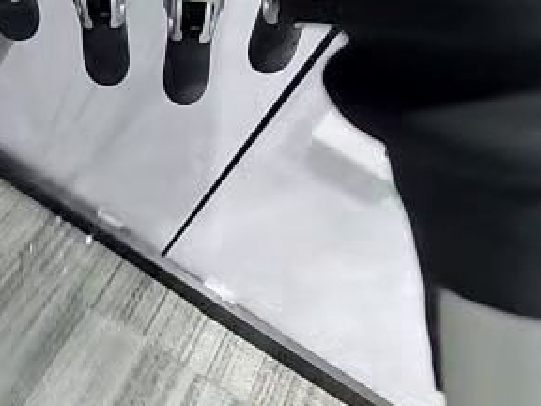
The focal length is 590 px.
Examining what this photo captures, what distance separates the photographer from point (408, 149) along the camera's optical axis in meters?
0.083

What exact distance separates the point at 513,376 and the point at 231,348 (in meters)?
0.655

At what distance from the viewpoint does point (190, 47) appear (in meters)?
0.160

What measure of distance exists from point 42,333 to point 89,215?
156 mm

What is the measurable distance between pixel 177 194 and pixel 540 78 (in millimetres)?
554

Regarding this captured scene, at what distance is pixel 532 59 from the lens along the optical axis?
0.068m

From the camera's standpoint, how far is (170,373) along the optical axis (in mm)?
683

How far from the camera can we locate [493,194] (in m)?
0.081

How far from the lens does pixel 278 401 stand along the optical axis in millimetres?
727

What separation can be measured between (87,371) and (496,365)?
0.615 metres

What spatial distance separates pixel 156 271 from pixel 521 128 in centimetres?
68.0

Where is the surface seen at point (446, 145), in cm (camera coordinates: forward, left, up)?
(7.9, -2.2, 0.7)

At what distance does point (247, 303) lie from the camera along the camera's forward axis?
28.43 inches

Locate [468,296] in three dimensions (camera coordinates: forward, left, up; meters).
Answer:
(0.095, -0.029, -0.014)

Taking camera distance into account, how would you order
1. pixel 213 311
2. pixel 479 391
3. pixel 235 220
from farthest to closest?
pixel 213 311 > pixel 235 220 > pixel 479 391

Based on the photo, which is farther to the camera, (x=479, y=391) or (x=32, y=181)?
(x=32, y=181)

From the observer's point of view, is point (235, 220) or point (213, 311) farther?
point (213, 311)

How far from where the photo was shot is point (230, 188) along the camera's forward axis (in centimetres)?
56.5

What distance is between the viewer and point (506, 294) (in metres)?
0.090

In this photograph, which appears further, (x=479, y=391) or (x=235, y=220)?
(x=235, y=220)

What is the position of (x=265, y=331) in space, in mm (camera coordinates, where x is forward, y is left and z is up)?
(749, 8, -160)

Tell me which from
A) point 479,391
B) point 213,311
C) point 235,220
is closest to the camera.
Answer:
point 479,391

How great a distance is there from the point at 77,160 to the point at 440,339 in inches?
23.60
